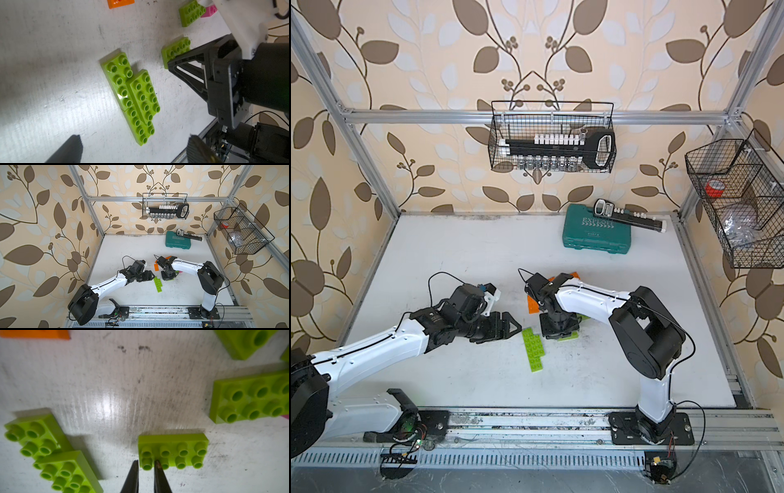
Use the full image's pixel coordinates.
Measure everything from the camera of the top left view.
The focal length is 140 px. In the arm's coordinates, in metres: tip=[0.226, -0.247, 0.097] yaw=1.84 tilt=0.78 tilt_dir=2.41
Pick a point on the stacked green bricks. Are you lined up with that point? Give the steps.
Stacked green bricks: pixel (130, 93)
Going straight down, the gripper lands at: (87, 105)
Offset right in the image ≈ 0.049 m
Offset up in the image ≈ 0.006 m
Image right, in the arm's axes = (cos(yaw), sin(yaw)) = (cos(1.84), sin(1.84)) = (-0.266, 0.964)
Image up, in the arm's axes = (-sin(yaw), cos(yaw)) = (-0.964, -0.266)
Move = offset right × image right + offset up × image up = 0.049 × (-0.266, 0.964) + 0.006 × (-0.964, -0.266) = (-0.019, 0.046) m
Goal = tip + move = (0.226, -0.247) + (-0.019, 0.046) = (0.207, -0.201) m
Distance to move = √((-0.019)² + 0.046²) = 0.050 m
Lined up (within 0.02 m)? 0.050 ≥ 0.02, so no
